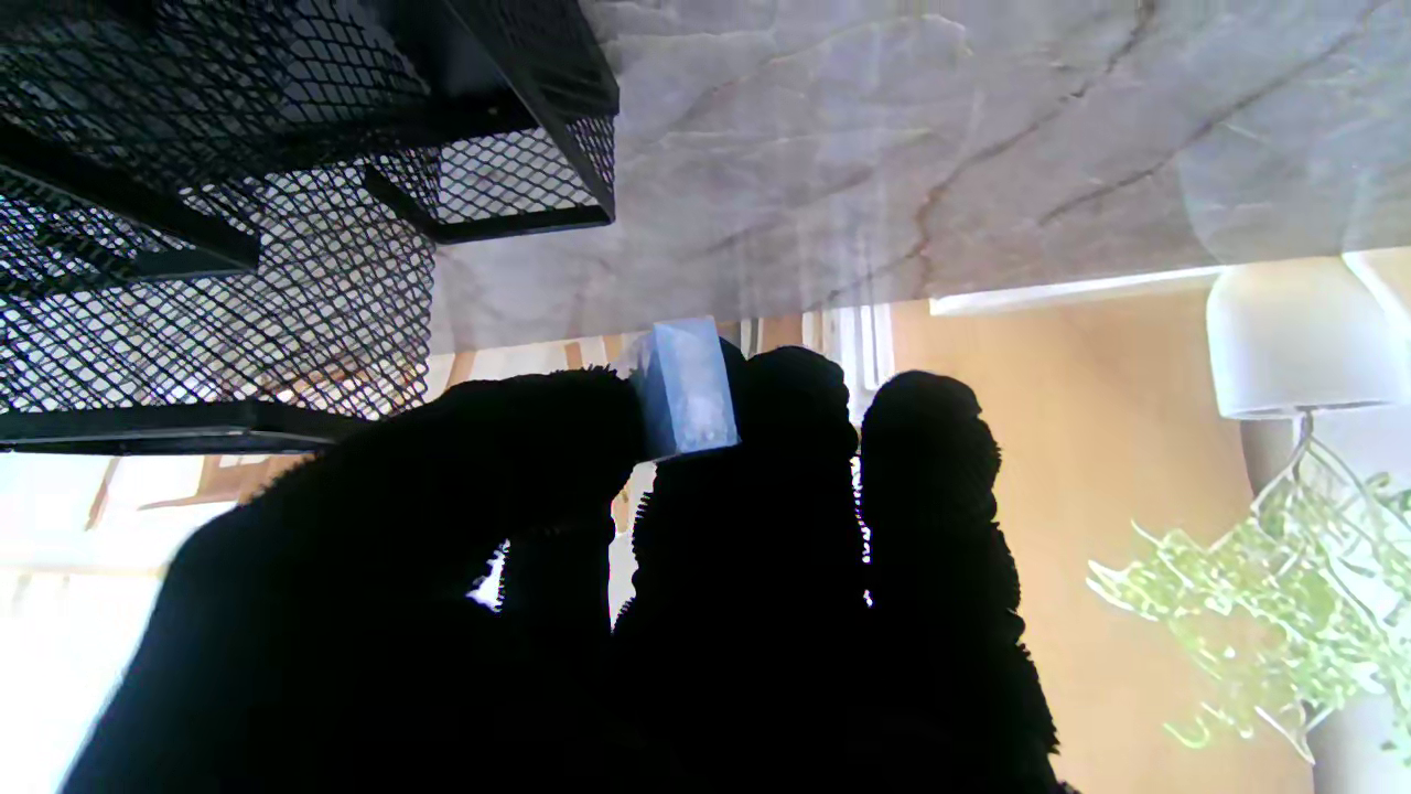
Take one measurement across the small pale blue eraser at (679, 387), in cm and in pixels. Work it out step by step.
Physical size ~ 1.4 cm
Opposite edges: (638, 396), (727, 377)
Apparent size = sqrt((727 - 638)**2 + (396 - 377)**2) = 91 px
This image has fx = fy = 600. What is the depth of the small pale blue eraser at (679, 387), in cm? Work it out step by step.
Distance from the camera = focal length * physical size / apparent size = 600 * 1.4 / 91 = 9.2 cm
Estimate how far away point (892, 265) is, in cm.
29.4
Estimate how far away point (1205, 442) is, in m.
0.289
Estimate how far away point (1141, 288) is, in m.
0.311
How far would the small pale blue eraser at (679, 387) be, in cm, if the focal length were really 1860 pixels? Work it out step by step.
Distance from the camera = focal length * physical size / apparent size = 1860 * 1.4 / 91 = 28.6 cm
